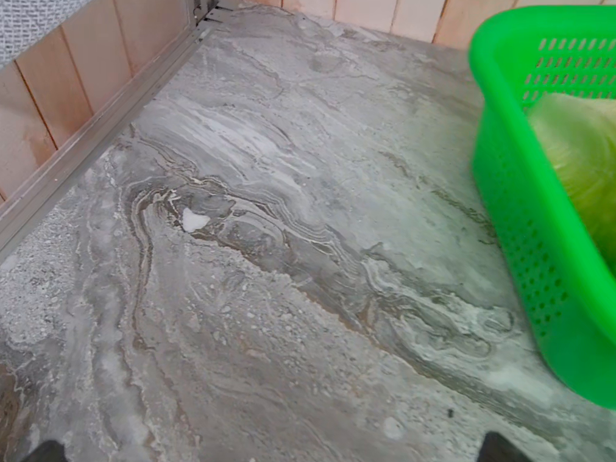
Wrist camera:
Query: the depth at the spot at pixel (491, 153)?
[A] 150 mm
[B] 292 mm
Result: B
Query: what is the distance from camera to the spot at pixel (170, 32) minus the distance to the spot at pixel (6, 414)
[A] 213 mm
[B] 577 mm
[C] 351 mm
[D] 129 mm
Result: A
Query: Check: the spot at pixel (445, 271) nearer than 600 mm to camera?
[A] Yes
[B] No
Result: A
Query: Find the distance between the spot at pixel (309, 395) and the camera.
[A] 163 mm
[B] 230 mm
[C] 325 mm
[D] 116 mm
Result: B
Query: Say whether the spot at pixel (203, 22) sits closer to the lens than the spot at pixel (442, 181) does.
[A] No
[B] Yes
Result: A
